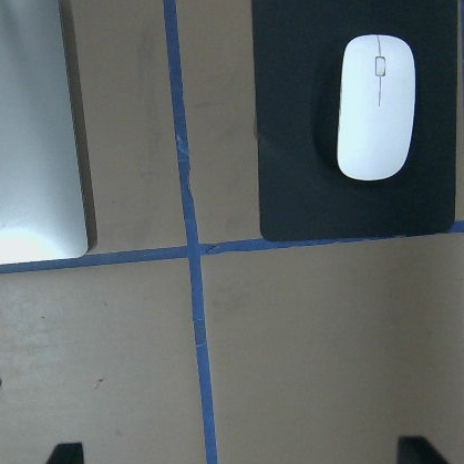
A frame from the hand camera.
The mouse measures 6.0 cm across.
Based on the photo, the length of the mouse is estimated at 11.3 cm.
